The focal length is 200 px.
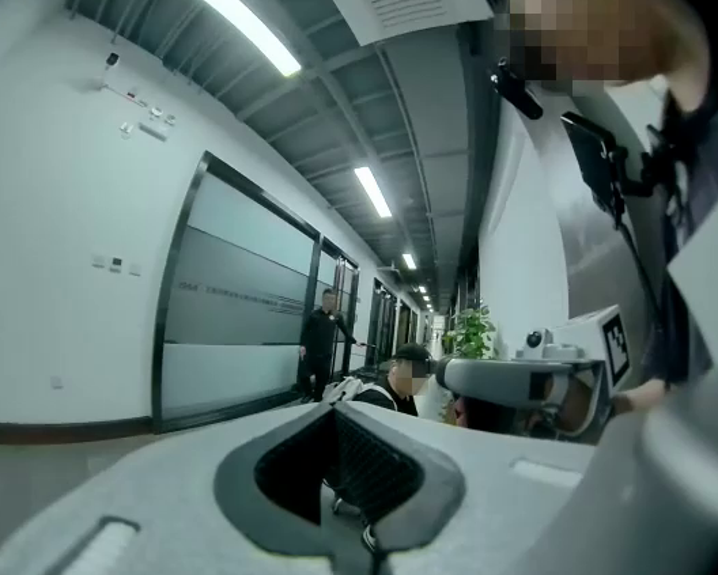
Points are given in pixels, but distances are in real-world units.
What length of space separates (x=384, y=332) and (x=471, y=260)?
2.676 m

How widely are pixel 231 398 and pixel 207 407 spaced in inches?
11.81

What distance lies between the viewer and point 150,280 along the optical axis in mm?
1132

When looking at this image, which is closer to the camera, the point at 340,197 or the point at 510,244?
the point at 510,244

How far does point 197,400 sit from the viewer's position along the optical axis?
56.58 inches

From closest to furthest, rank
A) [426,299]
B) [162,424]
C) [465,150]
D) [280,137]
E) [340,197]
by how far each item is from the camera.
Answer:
[162,424] → [465,150] → [280,137] → [340,197] → [426,299]

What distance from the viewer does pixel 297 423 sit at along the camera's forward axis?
76mm

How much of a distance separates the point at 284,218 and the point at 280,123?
1.200 meters

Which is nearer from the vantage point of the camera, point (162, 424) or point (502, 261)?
point (162, 424)

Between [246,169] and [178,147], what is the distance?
0.805 metres

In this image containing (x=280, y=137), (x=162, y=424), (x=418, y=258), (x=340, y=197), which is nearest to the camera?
(x=162, y=424)

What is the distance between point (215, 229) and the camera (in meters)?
1.726

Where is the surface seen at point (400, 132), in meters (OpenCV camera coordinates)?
(0.505, -1.771, 2.084)

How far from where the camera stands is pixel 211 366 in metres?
1.625

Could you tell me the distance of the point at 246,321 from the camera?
6.761ft

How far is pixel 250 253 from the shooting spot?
2135 mm

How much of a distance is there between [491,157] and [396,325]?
11.484 ft

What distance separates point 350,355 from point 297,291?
1961 millimetres

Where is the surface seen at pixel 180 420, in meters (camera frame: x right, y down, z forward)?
(-1.569, 1.173, 1.199)

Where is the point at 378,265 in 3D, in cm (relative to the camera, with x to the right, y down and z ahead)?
(51.5, -57.0, 537.0)

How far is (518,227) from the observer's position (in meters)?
1.724

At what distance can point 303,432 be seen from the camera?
0.238 ft
